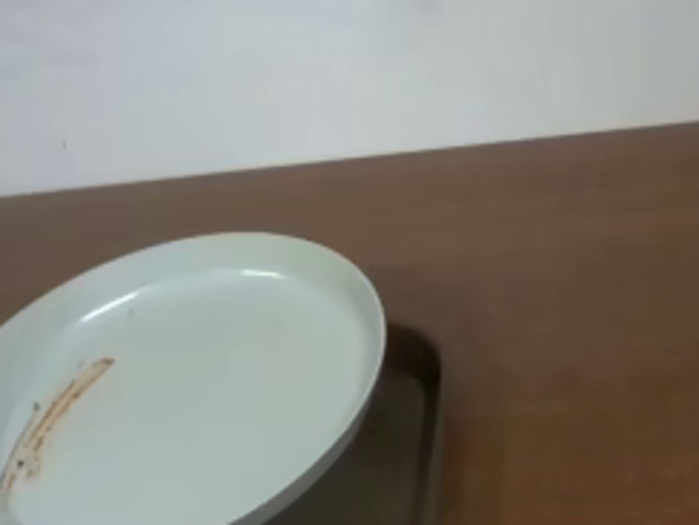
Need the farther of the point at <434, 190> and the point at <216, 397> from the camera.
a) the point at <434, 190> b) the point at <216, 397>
a

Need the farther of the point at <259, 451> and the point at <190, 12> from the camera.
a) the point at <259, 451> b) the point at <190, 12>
b

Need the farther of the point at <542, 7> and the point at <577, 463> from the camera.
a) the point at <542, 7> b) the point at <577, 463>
a

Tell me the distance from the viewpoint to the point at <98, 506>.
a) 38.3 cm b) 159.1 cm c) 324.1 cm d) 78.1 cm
a

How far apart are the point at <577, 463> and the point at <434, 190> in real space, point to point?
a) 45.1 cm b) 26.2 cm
b

